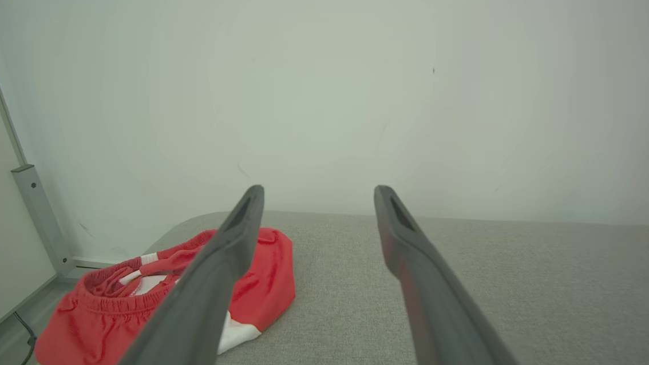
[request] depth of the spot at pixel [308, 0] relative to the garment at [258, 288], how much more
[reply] About 189mm
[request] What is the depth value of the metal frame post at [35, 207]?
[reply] About 570mm
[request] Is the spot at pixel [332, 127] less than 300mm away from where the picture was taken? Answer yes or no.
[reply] No
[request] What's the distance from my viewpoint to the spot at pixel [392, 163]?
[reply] About 570mm
